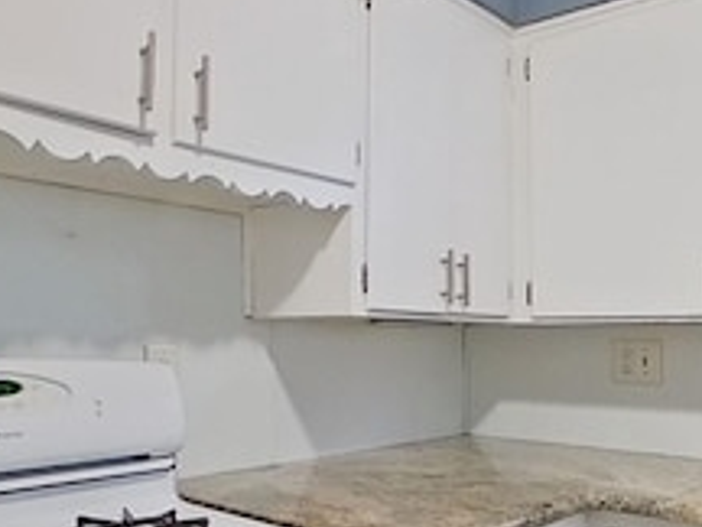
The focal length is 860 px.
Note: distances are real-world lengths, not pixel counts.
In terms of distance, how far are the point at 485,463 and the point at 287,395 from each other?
0.51 m

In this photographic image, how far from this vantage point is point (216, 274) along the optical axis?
1858 millimetres

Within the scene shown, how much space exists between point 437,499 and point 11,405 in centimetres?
82

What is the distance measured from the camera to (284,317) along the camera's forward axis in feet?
6.22

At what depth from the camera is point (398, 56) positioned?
1.96 meters

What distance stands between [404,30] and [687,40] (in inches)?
26.8

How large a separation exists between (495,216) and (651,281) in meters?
0.39

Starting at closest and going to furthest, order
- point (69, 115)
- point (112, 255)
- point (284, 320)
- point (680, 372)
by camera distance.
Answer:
point (69, 115) < point (112, 255) < point (284, 320) < point (680, 372)

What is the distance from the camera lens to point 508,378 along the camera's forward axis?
2.63 metres

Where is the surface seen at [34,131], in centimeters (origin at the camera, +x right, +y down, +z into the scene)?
(-46, -19, 120)

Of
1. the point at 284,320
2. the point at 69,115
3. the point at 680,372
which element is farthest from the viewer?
the point at 680,372

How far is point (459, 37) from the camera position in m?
2.20

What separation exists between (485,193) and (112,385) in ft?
3.78

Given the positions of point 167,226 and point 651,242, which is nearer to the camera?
point 167,226

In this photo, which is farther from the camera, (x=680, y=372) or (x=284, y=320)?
(x=680, y=372)

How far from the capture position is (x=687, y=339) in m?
2.35

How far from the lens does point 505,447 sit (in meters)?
2.44

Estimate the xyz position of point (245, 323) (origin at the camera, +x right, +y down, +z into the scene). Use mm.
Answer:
(-248, 137, 1916)

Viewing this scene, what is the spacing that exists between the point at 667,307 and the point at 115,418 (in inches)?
52.8

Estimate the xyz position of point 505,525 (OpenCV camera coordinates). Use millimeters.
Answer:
(246, 440, 1480)

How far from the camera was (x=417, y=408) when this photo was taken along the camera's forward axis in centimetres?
247

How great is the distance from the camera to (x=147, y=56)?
1.36 m

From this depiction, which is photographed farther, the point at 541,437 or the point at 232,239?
the point at 541,437
